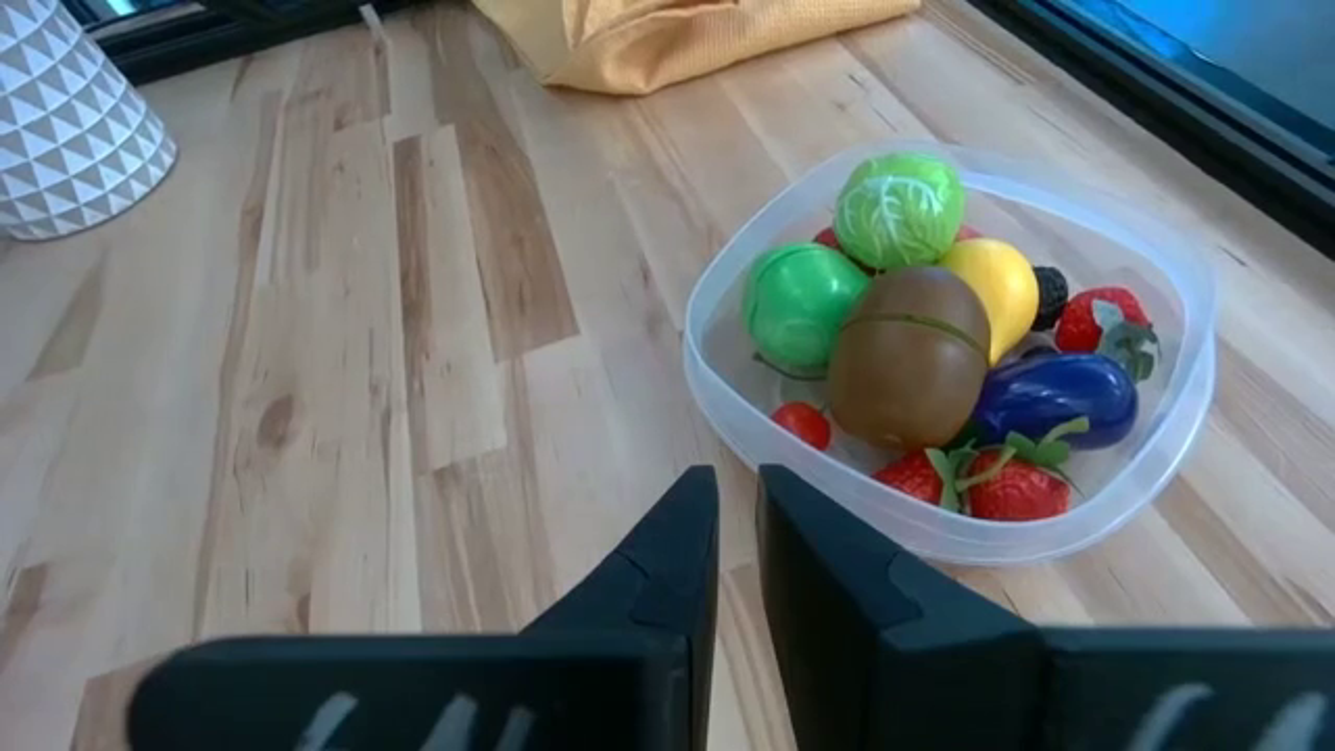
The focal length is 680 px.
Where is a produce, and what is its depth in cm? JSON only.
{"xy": [985, 261], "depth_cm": 25.8}
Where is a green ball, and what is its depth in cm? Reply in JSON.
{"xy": [902, 197], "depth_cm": 25.1}
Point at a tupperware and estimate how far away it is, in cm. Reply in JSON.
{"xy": [1077, 230], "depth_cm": 27.9}
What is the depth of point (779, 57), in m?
0.462
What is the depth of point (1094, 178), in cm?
34.6
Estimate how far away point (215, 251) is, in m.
0.426
